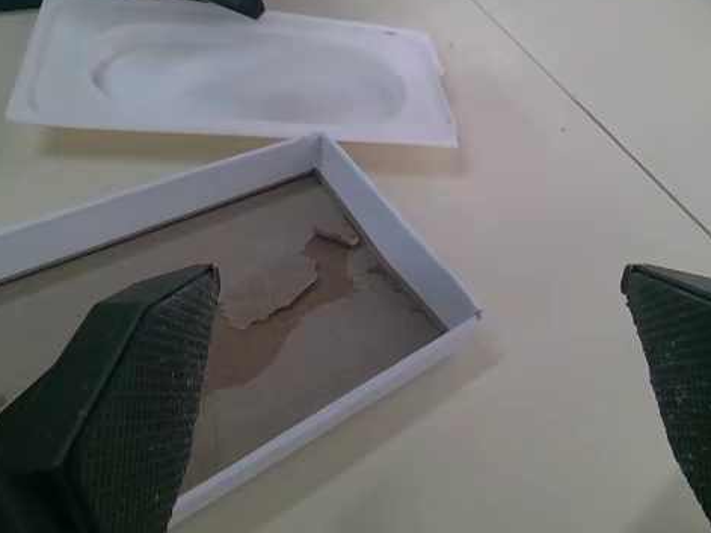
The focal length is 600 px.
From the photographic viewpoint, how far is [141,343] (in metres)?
0.071

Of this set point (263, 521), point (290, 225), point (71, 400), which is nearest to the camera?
point (71, 400)

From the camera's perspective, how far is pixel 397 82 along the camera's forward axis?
28.5 cm

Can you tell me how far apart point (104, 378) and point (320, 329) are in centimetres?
13.5

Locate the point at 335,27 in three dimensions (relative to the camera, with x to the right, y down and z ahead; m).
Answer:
(-0.010, -0.122, 0.301)

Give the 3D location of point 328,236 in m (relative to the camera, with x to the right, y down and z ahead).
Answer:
(-0.010, -0.011, 0.221)

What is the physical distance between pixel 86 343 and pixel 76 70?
0.665 feet

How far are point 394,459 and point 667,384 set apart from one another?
0.104 meters

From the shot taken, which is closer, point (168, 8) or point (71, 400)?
point (71, 400)

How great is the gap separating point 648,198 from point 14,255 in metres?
0.258

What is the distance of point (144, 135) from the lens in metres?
0.233

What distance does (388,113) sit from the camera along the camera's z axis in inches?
10.56

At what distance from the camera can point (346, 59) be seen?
0.287m

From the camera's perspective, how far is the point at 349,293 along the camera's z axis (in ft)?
0.684

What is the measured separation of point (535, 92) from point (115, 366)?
28.8 centimetres

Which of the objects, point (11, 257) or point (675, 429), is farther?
point (11, 257)

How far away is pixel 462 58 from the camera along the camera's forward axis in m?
0.313

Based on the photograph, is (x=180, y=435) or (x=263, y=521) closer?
(x=180, y=435)

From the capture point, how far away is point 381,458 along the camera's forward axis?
0.177 meters

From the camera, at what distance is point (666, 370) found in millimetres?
88

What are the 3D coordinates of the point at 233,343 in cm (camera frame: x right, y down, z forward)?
(-3.8, 2.4, 18.8)

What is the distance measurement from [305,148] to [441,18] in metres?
0.155

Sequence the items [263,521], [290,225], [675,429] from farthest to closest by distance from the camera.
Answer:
1. [290,225]
2. [263,521]
3. [675,429]
